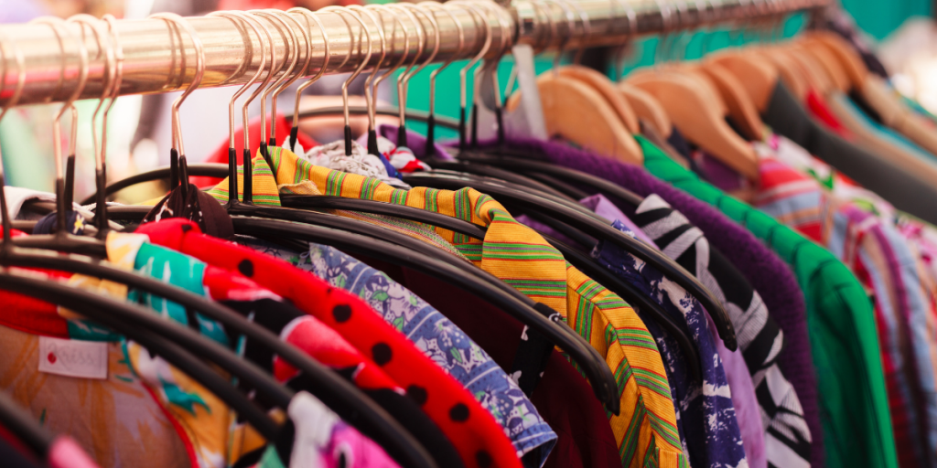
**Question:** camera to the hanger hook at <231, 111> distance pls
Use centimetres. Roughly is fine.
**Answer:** It's 48 cm away.

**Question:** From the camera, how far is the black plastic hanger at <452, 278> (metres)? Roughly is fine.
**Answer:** 0.43 m or so.

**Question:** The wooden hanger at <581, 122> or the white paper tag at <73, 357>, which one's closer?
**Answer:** The white paper tag.

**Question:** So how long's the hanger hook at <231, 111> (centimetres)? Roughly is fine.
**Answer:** Best guess, 10 cm.

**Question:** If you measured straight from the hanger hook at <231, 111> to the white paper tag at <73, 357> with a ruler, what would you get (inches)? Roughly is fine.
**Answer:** They're about 6 in apart.

